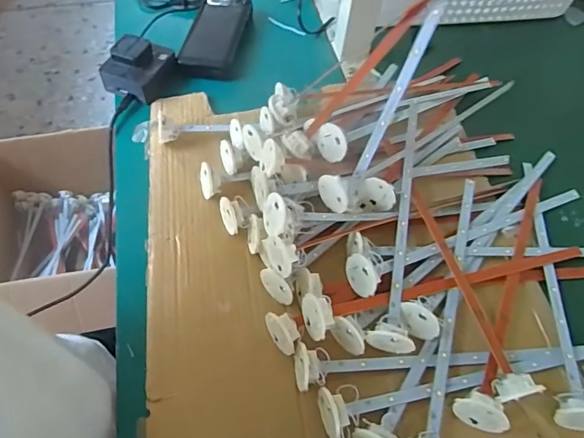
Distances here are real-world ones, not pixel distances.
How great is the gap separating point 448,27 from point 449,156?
0.274 m

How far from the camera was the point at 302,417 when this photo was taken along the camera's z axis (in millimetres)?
373

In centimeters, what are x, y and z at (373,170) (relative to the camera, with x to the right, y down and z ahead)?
(7.9, -4.8, 46.8)

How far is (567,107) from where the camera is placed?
2.204 feet

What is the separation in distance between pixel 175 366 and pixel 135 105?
1.115 feet

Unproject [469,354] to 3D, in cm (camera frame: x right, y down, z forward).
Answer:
(15.3, 11.9, 41.8)

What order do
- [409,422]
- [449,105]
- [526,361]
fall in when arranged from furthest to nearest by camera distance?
[449,105] > [526,361] > [409,422]

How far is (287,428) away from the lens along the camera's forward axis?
36.6cm

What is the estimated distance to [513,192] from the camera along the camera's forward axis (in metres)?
0.531

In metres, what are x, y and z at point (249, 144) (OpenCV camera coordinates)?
(-0.046, -0.079, 0.491)

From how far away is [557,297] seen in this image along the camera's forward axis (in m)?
0.458

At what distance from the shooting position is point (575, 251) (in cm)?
49.6

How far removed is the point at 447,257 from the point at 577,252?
0.147 m

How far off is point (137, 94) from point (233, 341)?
0.346m

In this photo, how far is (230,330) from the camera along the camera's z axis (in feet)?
1.364

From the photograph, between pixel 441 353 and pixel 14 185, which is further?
pixel 14 185

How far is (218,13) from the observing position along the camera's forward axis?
0.658m

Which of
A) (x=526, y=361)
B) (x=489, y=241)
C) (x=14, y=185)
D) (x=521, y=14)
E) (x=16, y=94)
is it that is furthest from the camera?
(x=16, y=94)

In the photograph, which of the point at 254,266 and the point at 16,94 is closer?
the point at 254,266

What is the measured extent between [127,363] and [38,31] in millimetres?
2075

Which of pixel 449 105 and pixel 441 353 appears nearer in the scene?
pixel 441 353

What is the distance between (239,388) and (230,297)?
0.084m

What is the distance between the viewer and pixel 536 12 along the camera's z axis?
728 millimetres
